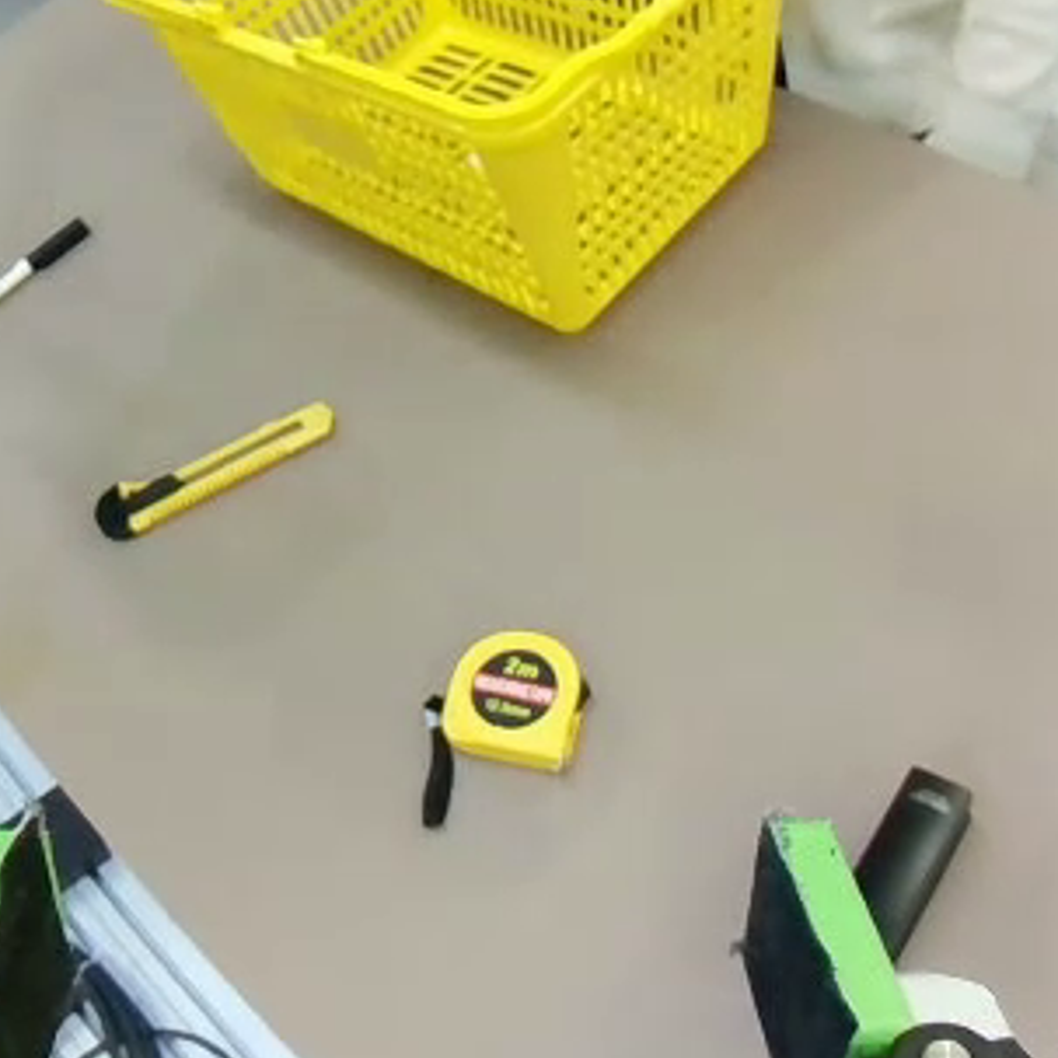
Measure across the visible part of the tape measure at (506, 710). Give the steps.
Real size ~ 7.6 cm
Endpoints: (430, 746), (582, 675)
Size in the image = sqrt((582 - 430)**2 + (746 - 675)**2) = 168 px
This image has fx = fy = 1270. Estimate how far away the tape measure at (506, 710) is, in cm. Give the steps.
Distance = focal length * real size / size in the image = 1270 * 7.6 / 168 = 57.5 cm
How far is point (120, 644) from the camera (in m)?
0.652
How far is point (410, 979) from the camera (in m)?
0.504
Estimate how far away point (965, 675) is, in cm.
51.0
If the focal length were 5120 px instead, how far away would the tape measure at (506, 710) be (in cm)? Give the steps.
Distance = focal length * real size / size in the image = 5120 * 7.6 / 168 = 231.6 cm
